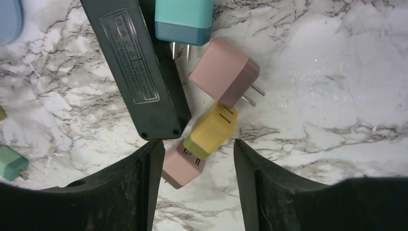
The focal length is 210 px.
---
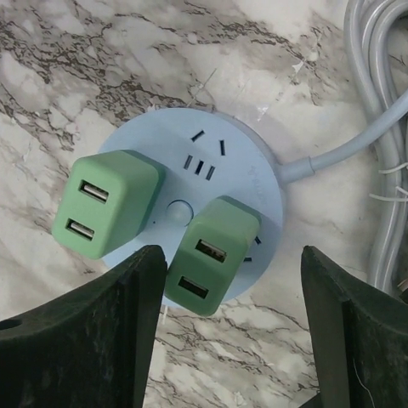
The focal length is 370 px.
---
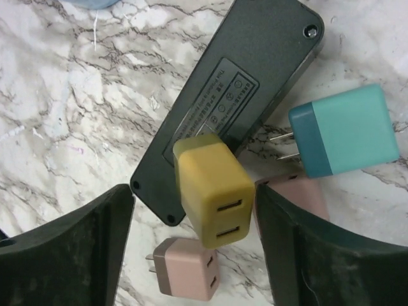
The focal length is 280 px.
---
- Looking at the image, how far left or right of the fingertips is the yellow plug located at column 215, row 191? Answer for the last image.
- Right by 1.1 cm.
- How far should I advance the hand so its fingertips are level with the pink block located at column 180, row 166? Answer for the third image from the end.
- 2.3 cm.
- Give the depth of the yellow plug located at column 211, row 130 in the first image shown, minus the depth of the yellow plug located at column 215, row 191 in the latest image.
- 5.8 cm.
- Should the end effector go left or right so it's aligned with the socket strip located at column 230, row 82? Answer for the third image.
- Right.
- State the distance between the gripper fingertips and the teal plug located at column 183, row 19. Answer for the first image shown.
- 9.1 cm.
